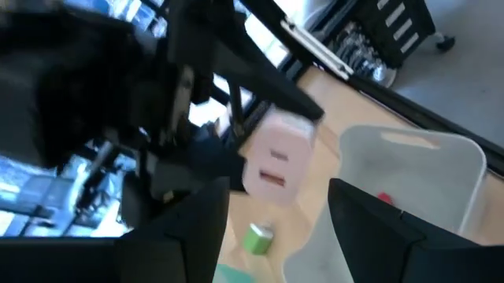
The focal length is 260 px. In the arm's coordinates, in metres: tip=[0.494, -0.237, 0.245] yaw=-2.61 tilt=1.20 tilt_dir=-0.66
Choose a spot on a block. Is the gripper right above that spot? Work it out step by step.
Block: pixel (277, 158)
Going straight down, the gripper lands at: (440, 279)
Offset right in the image ≈ 0.003 m
Offset up in the image ≈ 0.013 m
Image right, in the arm's axes = (cos(yaw), sin(yaw)) = (cos(-2.61), sin(-2.61)) = (-0.862, -0.507)
Image up, in the arm's axes = (-sin(yaw), cos(yaw)) = (0.507, -0.862)
Move = offset right × image right + offset up × image up = 0.003 × (-0.862, -0.507) + 0.013 × (0.507, -0.862) = (0.004, -0.013) m
Target = tip + move = (0.494, -0.237) + (0.004, -0.013) = (0.498, -0.250) m
Length of the move = √(0.004² + (-0.013)²) = 0.014 m
Lined up (within 0.02 m)? 0.014 < 0.02, so yes
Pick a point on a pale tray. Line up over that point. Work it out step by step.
Pale tray: pixel (409, 177)
Going straight down, the gripper lands at: (440, 279)
Offset right in the image ≈ 0.014 m, after correcting for the viewing angle (in raw pixels, the point is left of the landing spot)
Offset up in the image ≈ 0.107 m
Image right, in the arm's axes = (cos(yaw), sin(yaw)) = (cos(-2.61), sin(-2.61)) = (-0.862, -0.507)
Image up, in the arm's axes = (-sin(yaw), cos(yaw)) = (0.507, -0.862)
Move = offset right × image right + offset up × image up = 0.014 × (-0.862, -0.507) + 0.107 × (0.507, -0.862) = (0.042, -0.099) m
Target = tip + move = (0.494, -0.237) + (0.042, -0.099) = (0.536, -0.336) m
Length of the move = √(0.042² + (-0.099)²) = 0.108 m
Lined up before moving (within 0.02 m)? 0.108 ≥ 0.02, so no
